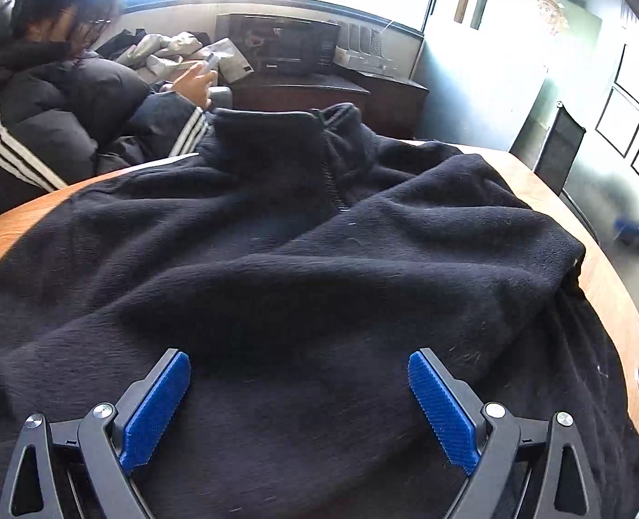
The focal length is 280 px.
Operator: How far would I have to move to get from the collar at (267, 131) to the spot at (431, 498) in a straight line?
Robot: 24.6 cm.
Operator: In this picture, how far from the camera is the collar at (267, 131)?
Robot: 19.2 cm.
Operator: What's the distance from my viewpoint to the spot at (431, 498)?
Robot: 8.8 cm.
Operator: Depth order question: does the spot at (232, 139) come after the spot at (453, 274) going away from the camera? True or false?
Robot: True.
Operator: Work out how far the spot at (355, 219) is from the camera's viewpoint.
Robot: 18.5 cm.
